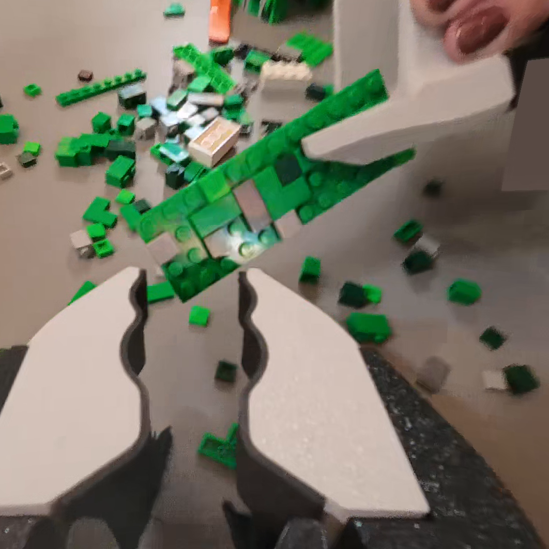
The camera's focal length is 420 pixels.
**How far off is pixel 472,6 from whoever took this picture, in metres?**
0.128 m.

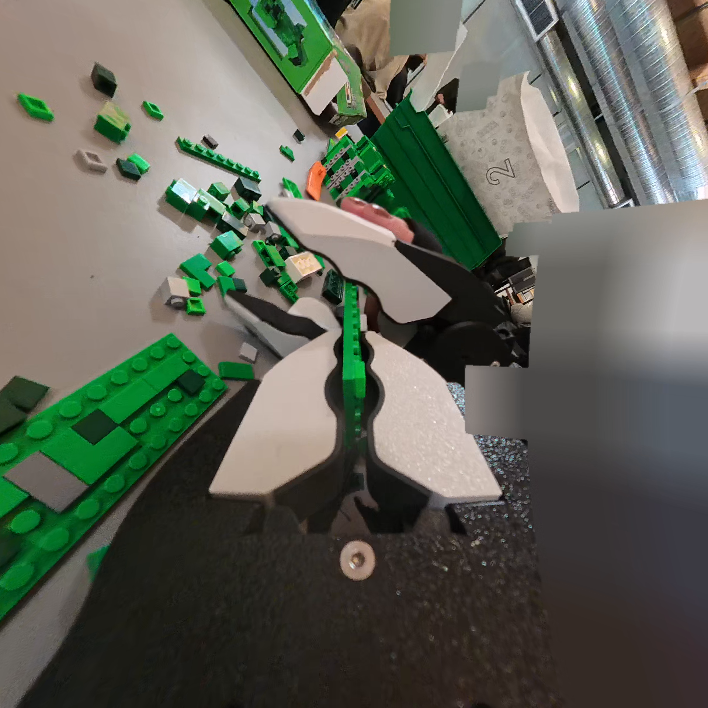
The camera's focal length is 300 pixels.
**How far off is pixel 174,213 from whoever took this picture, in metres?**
0.158 m.

